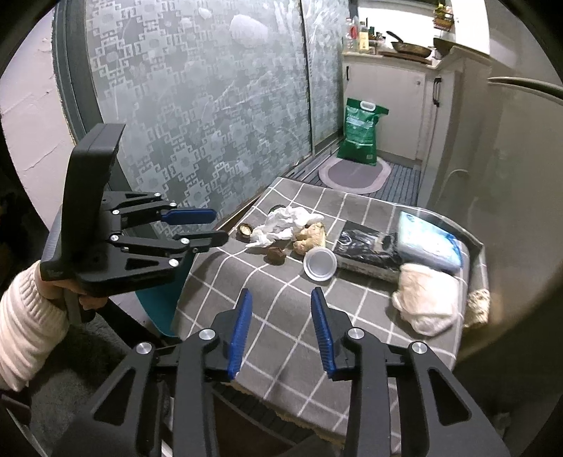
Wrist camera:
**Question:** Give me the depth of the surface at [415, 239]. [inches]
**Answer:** 6.6 inches

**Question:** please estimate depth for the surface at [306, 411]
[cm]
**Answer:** 13.1 centimetres

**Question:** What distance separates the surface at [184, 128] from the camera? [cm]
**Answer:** 48.3 centimetres

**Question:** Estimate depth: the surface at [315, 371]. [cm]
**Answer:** 14.3 centimetres

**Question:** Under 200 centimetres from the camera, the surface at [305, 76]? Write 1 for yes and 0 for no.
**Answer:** 1

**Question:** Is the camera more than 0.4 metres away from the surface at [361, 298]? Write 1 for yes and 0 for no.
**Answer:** 0

